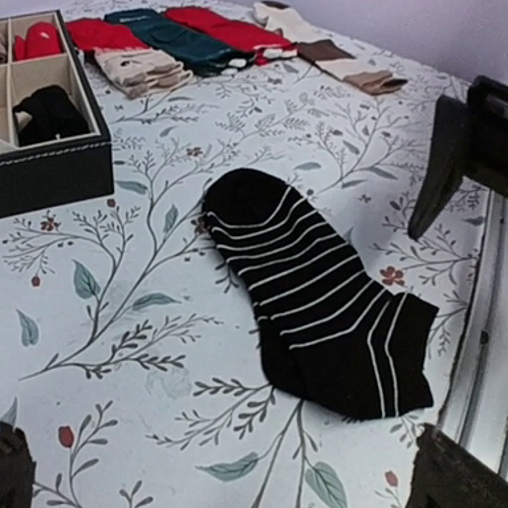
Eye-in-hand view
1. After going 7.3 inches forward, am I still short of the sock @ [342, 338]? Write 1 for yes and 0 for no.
0
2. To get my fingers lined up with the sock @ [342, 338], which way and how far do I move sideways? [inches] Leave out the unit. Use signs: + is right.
2.6
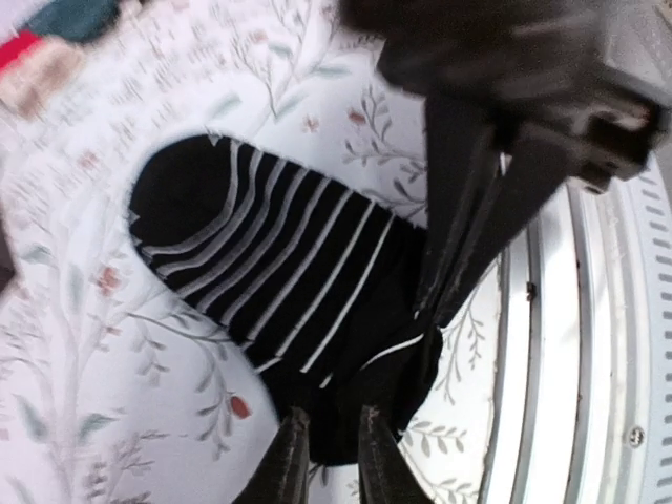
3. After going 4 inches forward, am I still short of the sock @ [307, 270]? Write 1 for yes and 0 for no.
0
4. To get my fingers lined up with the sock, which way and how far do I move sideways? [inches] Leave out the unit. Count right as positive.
-0.4
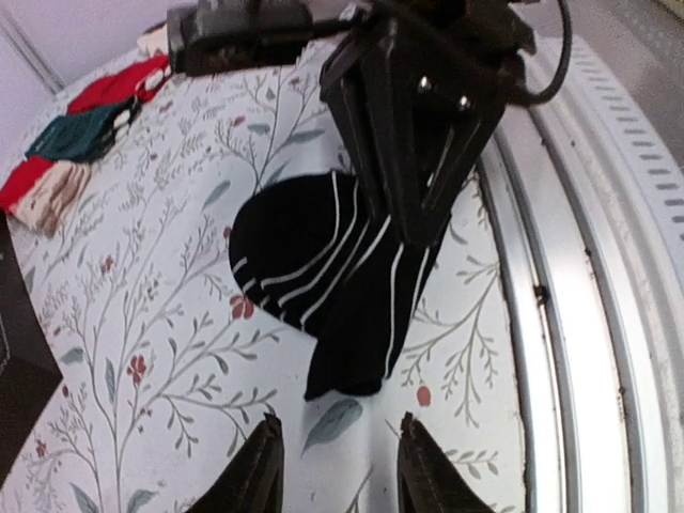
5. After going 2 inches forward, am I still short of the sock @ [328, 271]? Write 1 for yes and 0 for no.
1
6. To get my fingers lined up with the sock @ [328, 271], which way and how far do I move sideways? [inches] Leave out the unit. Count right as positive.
-0.2
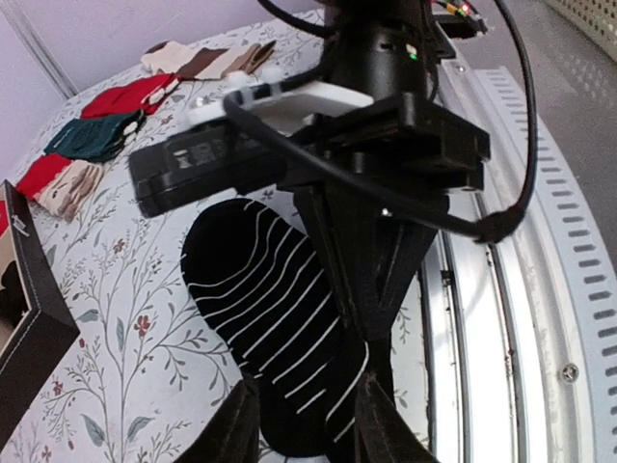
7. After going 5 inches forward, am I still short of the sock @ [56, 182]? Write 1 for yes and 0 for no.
1
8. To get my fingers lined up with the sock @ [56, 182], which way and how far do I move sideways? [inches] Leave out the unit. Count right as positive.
-12.5
